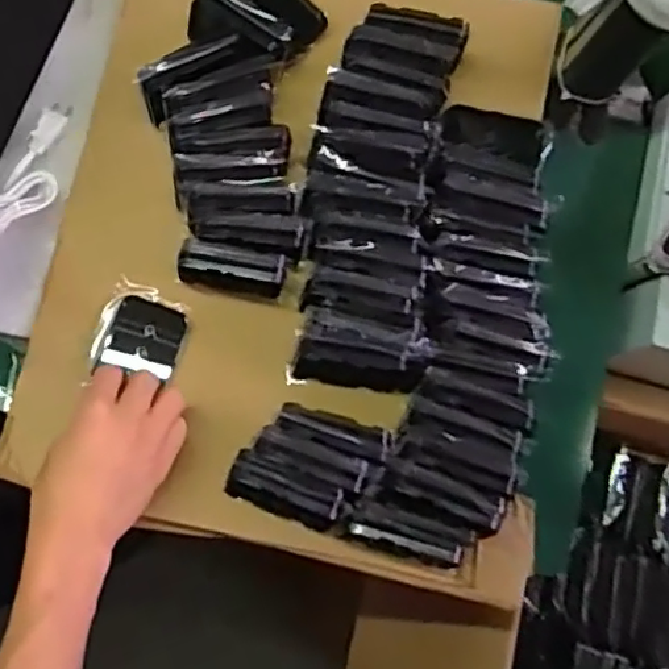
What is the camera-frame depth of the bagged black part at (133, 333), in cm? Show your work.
Edge pixels: (98, 326), (181, 349)
True size parallel to the image plane ≈ 6.9 cm
Size in the image = sqrt((181 - 98)^2 + (349 - 326)^2) = 86 px
Focal length ≈ 770 px
Distance from the camera = focal length * true size / size in the image = 770 * 6.9 / 86 = 61.8 cm
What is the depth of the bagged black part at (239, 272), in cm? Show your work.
Edge pixels: (177, 258), (286, 279)
True size parallel to the image plane ≈ 8.8 cm
Size in the image = sqrt((286 - 177)^2 + (279 - 258)^2) = 111 px
Distance from the camera = focal length * true size / size in the image = 770 * 8.8 / 111 = 61.0 cm
